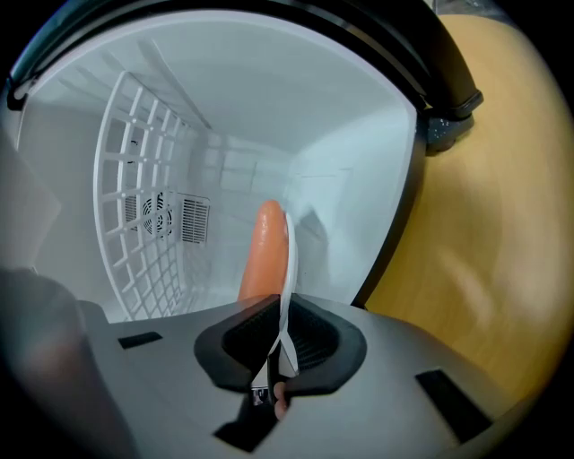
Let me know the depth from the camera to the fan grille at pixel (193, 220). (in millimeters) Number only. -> 238
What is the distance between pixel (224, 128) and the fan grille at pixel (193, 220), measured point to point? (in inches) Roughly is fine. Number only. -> 7
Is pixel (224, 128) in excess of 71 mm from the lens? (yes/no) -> yes
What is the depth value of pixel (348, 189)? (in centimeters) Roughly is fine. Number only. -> 10
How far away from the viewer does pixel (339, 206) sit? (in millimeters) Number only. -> 107
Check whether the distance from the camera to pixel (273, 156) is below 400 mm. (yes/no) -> yes
